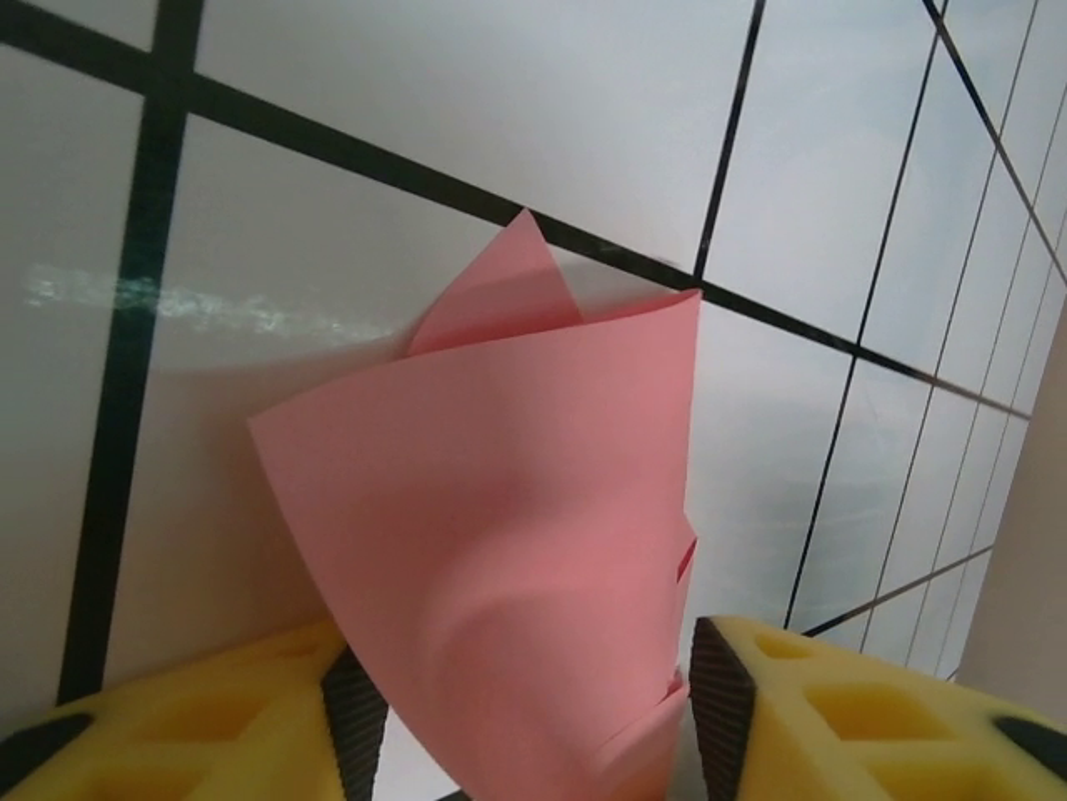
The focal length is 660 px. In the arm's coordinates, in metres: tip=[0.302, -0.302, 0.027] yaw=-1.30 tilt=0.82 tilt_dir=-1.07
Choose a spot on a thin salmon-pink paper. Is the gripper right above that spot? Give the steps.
Thin salmon-pink paper: at (479, 491)
Going straight down, the gripper lands at: (488, 613)
Offset right in the picture ≈ -0.001 m
Offset up in the picture ≈ 0.020 m
Picture right, in the arm's axes = (cos(yaw), sin(yaw)) = (cos(-1.30), sin(-1.30)) = (0.267, -0.964)
Picture up, in the arm's axes = (-sin(yaw), cos(yaw)) = (0.964, 0.267)
Move = offset right * picture right + offset up * picture up = -0.001 * (0.267, -0.964) + 0.020 * (0.964, 0.267) = (0.019, 0.006) m
New position = tip + move = (0.302, -0.302) + (0.019, 0.006) = (0.321, -0.296) m
Distance to move = sqrt(0.019^2 + 0.006^2) = 0.01992 m
Lined up (within 0.02 m)? 0.01992 < 0.02, so yes
